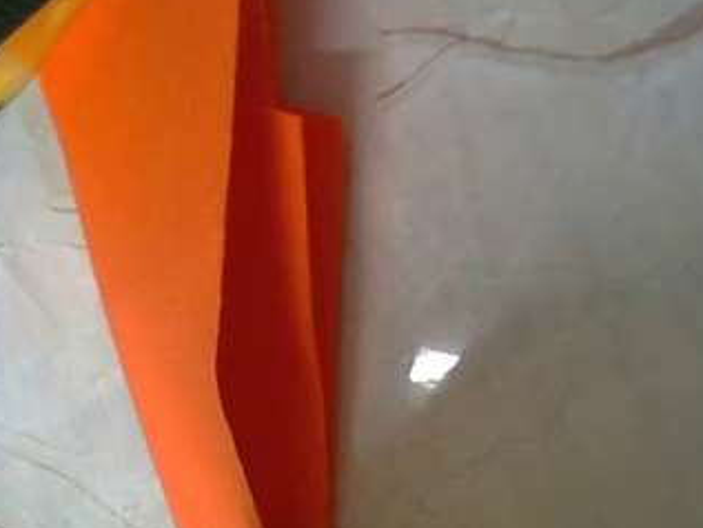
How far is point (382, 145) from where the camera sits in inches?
2.86

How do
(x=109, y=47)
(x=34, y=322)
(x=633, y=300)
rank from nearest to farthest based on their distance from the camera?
(x=633, y=300), (x=109, y=47), (x=34, y=322)

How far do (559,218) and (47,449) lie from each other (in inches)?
3.46

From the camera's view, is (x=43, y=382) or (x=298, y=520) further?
(x=43, y=382)

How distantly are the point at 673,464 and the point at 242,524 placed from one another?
0.152ft

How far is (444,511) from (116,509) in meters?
0.06

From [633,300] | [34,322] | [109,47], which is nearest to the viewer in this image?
[633,300]

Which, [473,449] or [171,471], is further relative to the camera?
[171,471]

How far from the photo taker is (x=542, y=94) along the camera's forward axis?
63mm

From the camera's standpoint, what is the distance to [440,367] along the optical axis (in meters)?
0.07

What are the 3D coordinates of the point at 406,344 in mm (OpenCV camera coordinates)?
(5, 7, 77)

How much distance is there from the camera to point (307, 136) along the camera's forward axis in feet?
0.24

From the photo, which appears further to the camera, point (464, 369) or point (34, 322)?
point (34, 322)

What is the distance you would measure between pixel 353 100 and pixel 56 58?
0.04 metres

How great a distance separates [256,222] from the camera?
0.260ft

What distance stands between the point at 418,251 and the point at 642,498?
0.03 m

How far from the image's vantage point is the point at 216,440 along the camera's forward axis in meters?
0.09

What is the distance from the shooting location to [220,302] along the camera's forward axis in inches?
3.36

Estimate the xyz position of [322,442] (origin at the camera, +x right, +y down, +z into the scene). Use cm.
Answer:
(-0.3, 1.7, 8.3)

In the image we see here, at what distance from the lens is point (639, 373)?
0.07 meters

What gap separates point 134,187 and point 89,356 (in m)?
0.03

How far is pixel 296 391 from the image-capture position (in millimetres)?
82

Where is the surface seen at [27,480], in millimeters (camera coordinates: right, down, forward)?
(-50, 34, 130)
